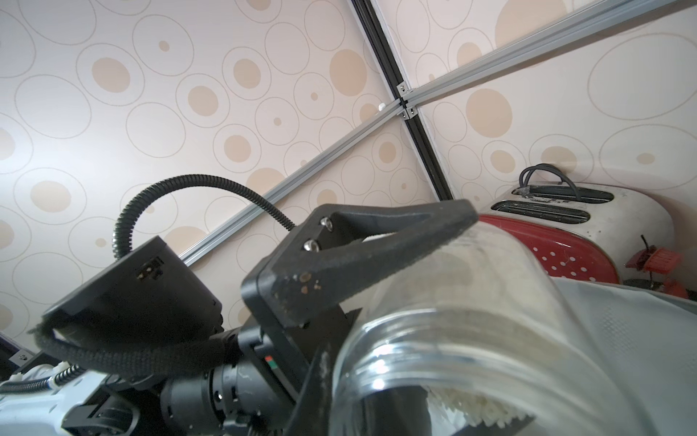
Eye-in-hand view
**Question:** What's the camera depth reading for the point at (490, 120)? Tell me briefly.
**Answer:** It's roughly 530 mm from the lens.

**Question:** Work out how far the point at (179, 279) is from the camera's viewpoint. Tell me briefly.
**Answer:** That's 140 mm.

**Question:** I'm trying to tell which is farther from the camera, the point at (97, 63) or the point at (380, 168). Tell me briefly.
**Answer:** Probably the point at (380, 168).

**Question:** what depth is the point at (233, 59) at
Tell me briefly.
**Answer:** It's about 542 mm away.

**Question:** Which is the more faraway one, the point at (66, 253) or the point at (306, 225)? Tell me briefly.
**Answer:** The point at (66, 253), I'd say.

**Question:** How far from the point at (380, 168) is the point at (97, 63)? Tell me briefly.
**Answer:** That's roughly 643 mm.

